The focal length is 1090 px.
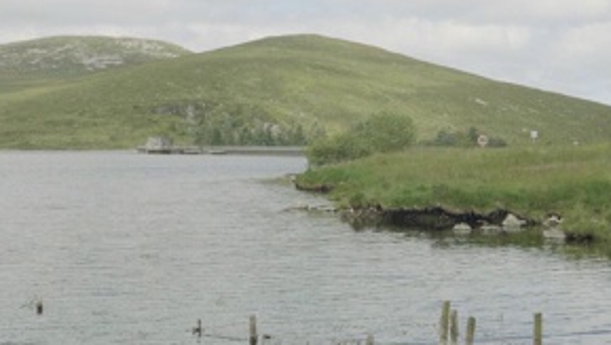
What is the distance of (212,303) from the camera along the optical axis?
5080 cm

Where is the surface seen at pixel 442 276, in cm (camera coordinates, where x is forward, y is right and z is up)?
(5830, 741, -559)

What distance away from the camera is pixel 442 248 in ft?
235

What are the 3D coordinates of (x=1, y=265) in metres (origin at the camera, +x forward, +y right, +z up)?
(64.19, -17.73, -5.45)

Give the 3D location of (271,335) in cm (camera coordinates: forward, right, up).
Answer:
(4241, -131, -636)

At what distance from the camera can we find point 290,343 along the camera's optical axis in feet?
133

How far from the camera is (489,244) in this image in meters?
73.0

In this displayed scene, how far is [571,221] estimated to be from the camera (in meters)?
75.7

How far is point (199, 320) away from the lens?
4239cm

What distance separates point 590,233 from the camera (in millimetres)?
74242

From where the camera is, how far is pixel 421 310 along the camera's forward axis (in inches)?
1891

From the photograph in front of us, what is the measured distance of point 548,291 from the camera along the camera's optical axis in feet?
171
